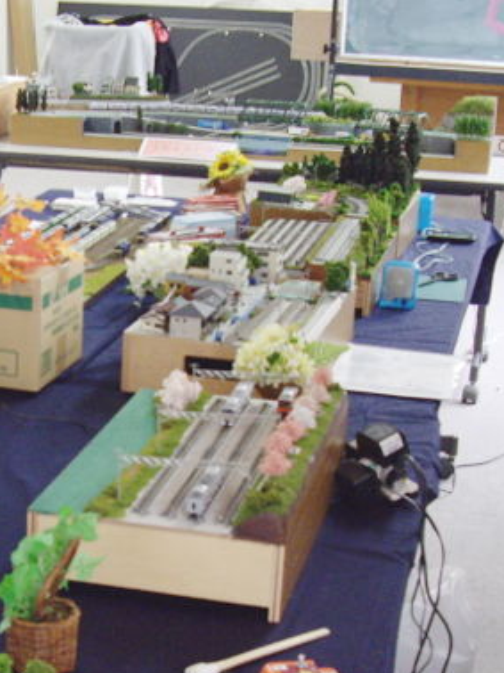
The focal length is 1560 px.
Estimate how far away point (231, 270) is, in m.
2.94
